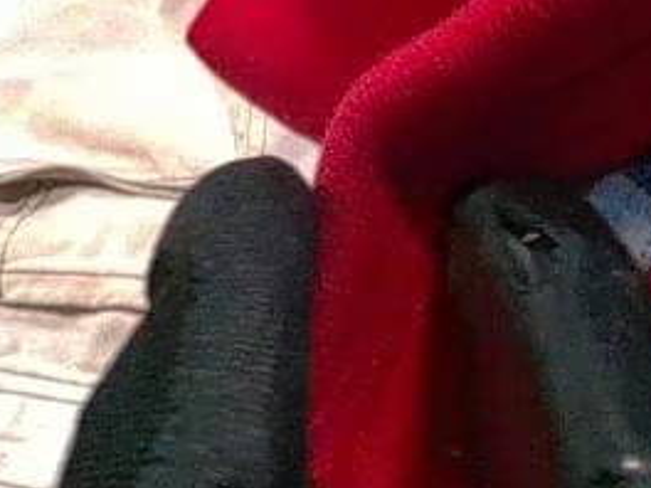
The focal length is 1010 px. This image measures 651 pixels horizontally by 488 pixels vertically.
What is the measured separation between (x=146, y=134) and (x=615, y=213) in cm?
23.5

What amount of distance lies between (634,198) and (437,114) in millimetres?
23

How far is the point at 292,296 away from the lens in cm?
7.6

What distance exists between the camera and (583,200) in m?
0.09

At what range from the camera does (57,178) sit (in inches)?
12.16

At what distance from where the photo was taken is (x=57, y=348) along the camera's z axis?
288mm

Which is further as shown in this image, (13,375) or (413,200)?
(13,375)

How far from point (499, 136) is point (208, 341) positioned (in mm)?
35

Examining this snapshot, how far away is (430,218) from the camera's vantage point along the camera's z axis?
0.314 feet

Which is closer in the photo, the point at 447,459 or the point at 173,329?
the point at 173,329

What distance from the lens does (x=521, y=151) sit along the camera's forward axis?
0.09m

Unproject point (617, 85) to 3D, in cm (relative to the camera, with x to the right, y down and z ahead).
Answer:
(2.5, -1.3, 8.4)

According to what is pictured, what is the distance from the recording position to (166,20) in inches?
13.25

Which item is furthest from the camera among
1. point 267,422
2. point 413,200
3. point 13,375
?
point 13,375

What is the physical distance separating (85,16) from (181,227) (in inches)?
11.10

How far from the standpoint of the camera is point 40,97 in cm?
32.7

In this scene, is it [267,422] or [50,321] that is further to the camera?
[50,321]

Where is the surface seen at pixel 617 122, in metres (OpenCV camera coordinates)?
(0.026, -0.011, 0.089)

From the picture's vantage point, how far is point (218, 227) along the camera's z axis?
83mm

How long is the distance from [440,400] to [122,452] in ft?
0.14

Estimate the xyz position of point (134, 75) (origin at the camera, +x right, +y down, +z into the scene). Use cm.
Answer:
(-6.4, -5.6, 32.8)

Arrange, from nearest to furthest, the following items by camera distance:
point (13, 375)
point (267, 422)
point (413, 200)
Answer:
1. point (267, 422)
2. point (413, 200)
3. point (13, 375)
